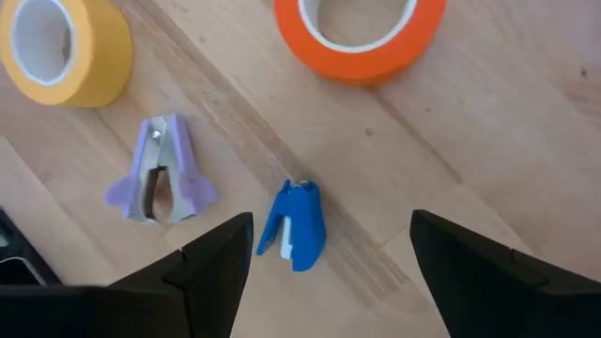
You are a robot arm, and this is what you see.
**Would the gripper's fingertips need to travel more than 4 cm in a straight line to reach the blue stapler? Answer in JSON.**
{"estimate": false}

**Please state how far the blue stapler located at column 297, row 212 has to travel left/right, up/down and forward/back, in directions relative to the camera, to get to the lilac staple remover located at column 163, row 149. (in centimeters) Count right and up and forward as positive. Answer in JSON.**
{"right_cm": -6.6, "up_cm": 2.8, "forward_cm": 2.1}

